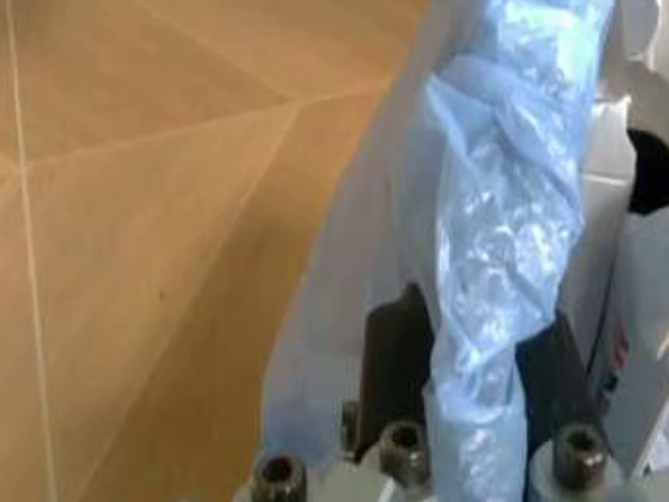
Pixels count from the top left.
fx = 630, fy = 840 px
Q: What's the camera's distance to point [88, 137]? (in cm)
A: 49.0 cm.
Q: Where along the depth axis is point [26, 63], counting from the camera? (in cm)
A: 51.2 cm.
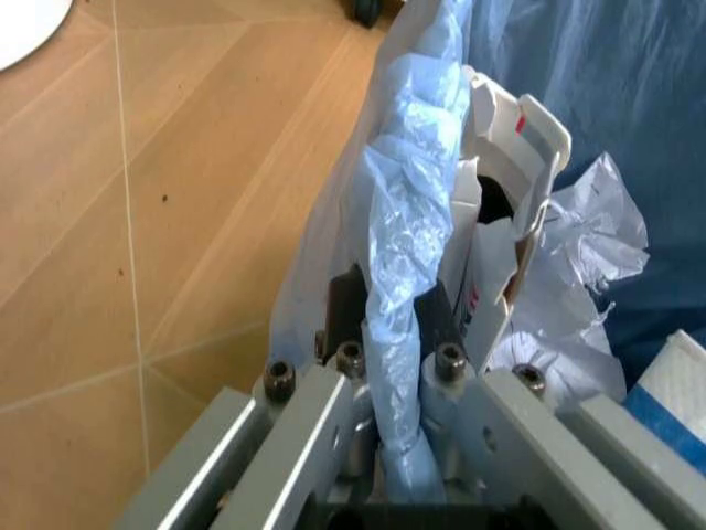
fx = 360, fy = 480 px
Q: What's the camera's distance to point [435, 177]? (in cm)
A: 9.4 cm.
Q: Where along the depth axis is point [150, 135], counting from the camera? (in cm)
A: 47.5 cm.
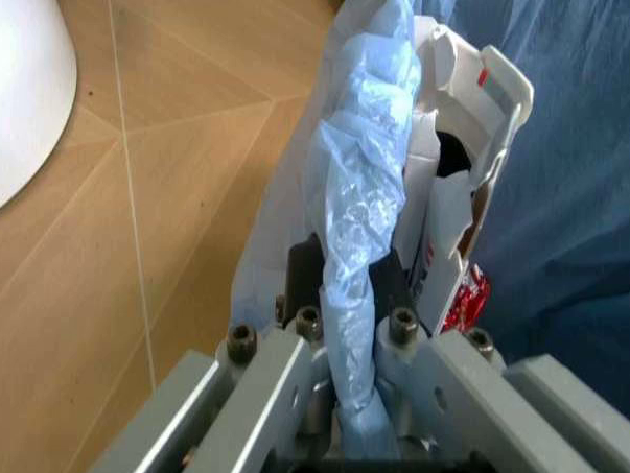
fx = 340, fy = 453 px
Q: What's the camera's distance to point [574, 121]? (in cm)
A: 17.5 cm.
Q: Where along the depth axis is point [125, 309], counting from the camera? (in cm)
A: 35.8 cm.
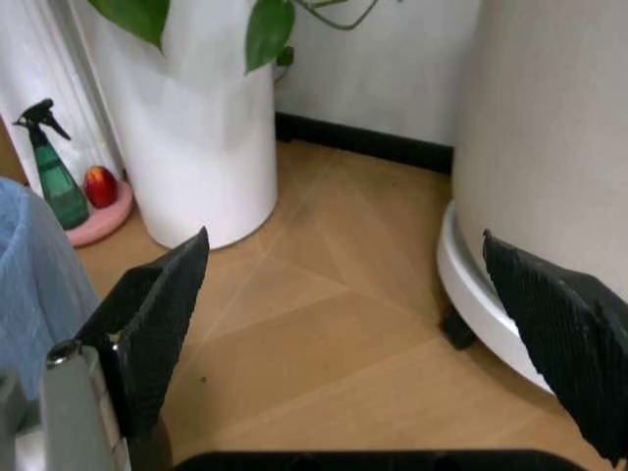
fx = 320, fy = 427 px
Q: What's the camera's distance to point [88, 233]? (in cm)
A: 74.7 cm.
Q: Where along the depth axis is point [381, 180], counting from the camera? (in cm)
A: 90.3 cm.
